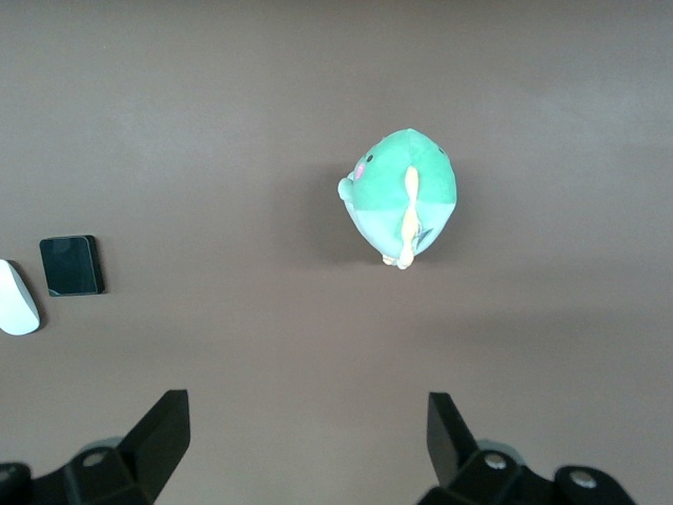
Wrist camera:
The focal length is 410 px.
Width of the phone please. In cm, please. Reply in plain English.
Close to 8.0 centimeters.

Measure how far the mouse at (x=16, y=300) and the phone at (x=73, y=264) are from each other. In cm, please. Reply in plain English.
About 10.7 centimeters.

